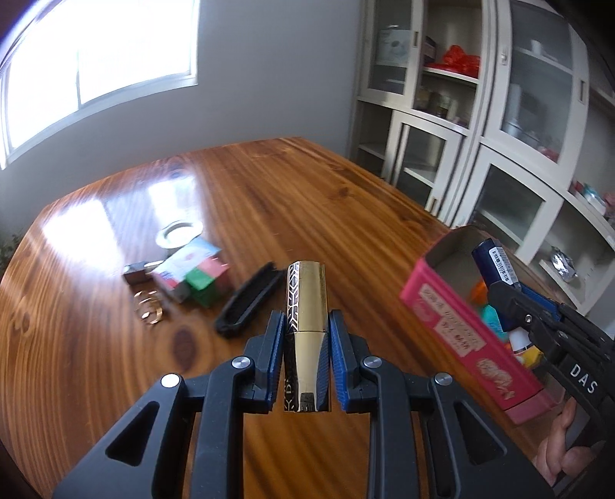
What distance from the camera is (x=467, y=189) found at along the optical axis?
2.784 ft

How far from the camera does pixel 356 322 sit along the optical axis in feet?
0.76

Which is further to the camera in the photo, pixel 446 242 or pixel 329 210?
pixel 329 210

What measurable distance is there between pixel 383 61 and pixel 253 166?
1.21 metres

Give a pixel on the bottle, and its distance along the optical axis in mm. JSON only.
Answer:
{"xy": [493, 264], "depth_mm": 125}

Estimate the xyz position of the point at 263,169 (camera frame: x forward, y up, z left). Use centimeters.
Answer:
(51.5, 20.2, 9.1)

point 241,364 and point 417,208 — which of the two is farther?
point 417,208

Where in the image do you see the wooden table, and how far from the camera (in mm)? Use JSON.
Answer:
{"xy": [268, 184], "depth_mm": 452}

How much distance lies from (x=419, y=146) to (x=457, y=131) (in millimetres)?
368

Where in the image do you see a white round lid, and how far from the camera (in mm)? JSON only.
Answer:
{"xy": [178, 234], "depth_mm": 290}

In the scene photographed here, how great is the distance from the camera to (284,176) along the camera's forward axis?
0.49 m

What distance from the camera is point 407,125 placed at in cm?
103.1

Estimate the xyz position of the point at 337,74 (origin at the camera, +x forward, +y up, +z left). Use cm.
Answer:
(110.9, 110.3, -20.7)

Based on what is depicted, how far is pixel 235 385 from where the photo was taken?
0.07 meters

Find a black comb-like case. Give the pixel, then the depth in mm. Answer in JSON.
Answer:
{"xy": [248, 301], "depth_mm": 225}

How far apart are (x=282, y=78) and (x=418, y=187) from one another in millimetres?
989

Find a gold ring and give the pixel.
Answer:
(148,314)

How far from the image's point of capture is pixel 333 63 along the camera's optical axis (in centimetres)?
104.8

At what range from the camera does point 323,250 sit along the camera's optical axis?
31.2 cm

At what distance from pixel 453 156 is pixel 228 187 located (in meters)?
0.99

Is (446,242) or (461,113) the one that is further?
(461,113)

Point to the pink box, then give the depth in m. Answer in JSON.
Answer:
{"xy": [461, 329], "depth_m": 0.185}

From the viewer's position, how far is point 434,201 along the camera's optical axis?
1.04 m
